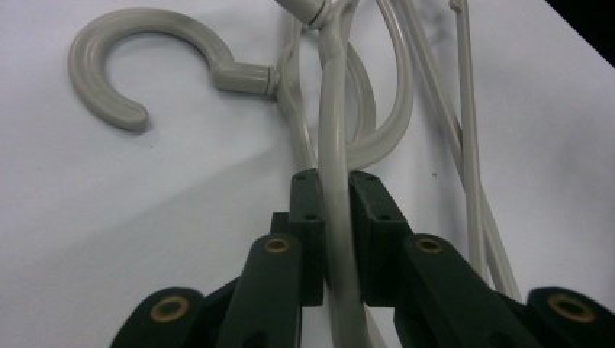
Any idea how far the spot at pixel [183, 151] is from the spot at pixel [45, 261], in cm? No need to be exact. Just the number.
6
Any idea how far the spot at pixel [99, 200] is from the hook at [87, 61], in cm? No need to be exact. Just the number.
6
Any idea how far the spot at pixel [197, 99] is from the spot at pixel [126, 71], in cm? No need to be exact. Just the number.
3
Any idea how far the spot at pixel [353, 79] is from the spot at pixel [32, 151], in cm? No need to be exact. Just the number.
15
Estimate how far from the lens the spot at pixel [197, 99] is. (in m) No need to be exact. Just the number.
0.14
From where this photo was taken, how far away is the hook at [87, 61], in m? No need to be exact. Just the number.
0.13
